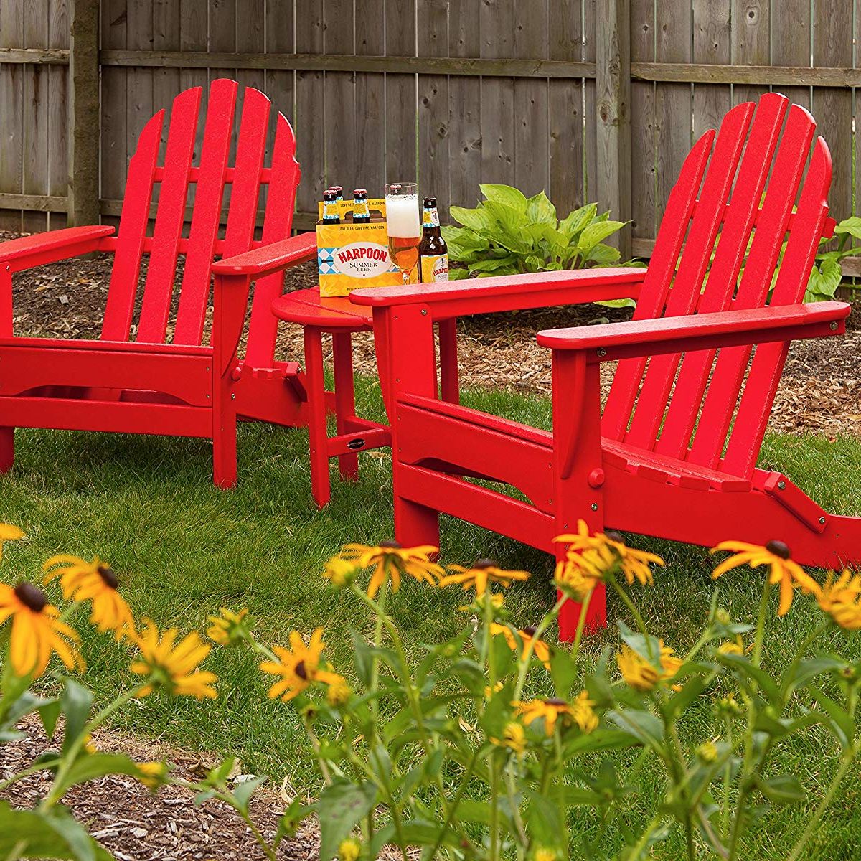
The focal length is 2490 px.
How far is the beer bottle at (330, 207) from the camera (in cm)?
748.7
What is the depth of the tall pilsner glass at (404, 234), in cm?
719.7
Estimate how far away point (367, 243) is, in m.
7.379
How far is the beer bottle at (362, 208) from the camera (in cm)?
745.7
